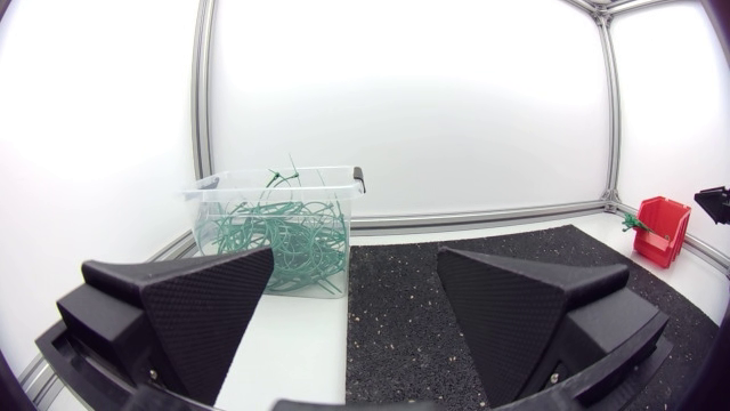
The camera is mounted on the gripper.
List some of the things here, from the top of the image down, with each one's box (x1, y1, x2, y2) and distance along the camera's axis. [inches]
1. clear plastic bin: [184, 167, 365, 298]; 12.6 in
2. black rubber mat: [346, 226, 717, 411]; 10.1 in

